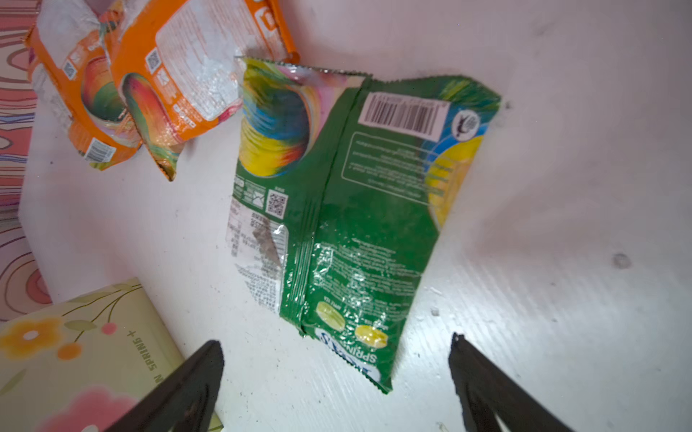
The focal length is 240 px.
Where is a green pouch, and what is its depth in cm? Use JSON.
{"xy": [366, 201], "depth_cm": 10.9}
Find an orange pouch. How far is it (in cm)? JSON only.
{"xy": [174, 44], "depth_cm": 14.9}
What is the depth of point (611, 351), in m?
0.100
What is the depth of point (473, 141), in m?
0.101
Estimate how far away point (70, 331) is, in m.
0.240
